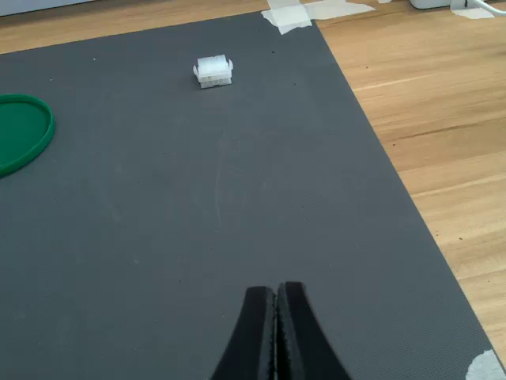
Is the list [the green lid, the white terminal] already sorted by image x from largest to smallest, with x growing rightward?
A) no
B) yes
A)
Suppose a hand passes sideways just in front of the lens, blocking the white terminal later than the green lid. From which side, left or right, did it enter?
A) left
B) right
A)
